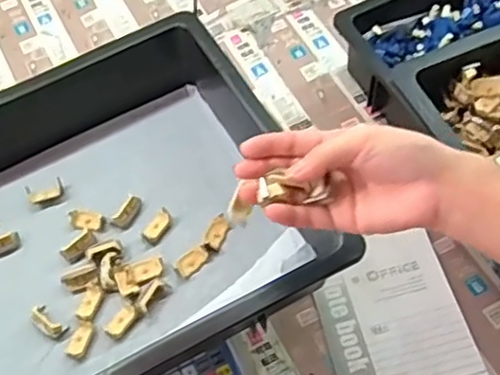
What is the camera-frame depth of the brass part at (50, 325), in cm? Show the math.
Opposite edges: (32, 309), (62, 337)
Real size parallel to the image plane ~ 3.7 cm
Size in pixels = sqrt((62 - 32)**2 + (337 - 309)**2) = 41 px
Focal length ~ 610 px
Distance from the camera = focal length * real size / size in pixels = 610 * 3.7 / 41 = 55.0 cm
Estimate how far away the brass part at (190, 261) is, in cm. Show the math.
Opposite edges: (177, 273), (207, 249)
Real size parallel to the image plane ~ 3.6 cm
Size in pixels = sqrt((207 - 177)**2 + (273 - 249)**2) = 38 px
Distance from the camera = focal length * real size / size in pixels = 610 * 3.6 / 38 = 57.8 cm
